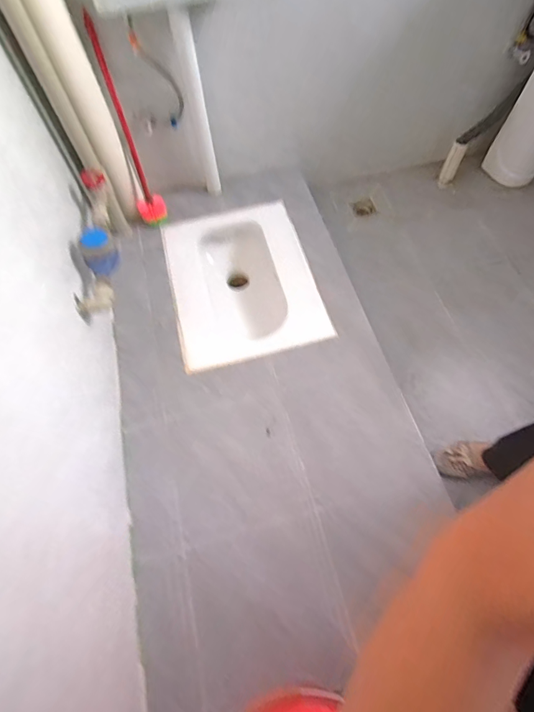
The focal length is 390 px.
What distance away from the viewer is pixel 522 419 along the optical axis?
1.093m

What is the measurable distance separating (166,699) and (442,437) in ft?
2.852

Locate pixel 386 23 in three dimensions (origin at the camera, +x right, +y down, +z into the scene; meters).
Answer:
(0.414, -1.150, 1.312)

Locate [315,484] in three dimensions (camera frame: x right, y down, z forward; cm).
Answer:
(11.1, 29.5, 88.9)

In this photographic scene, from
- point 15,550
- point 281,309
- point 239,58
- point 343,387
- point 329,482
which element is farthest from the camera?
point 239,58

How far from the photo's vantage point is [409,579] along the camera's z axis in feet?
2.672

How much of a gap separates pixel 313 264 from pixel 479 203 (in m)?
0.865

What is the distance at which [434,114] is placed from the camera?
5.134 ft

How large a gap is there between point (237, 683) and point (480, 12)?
1994 mm

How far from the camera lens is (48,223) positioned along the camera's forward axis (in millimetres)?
893

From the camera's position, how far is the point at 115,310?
44.39 inches

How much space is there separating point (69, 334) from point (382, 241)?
1.133 meters

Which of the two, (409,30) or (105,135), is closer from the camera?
(105,135)

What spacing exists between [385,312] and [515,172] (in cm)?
94.8

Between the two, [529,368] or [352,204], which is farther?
[352,204]

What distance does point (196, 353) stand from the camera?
1072mm

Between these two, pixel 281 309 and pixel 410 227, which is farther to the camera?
pixel 410 227

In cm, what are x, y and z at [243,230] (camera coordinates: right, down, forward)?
(-8.2, -44.5, 136.4)

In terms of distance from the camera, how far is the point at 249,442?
0.935m

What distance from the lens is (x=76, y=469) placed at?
2.329 feet

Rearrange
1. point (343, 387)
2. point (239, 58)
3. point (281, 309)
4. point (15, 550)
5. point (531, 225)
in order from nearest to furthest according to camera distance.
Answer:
1. point (15, 550)
2. point (343, 387)
3. point (281, 309)
4. point (239, 58)
5. point (531, 225)

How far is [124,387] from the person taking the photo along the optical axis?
103.3 centimetres

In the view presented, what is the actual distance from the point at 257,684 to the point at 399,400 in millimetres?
685
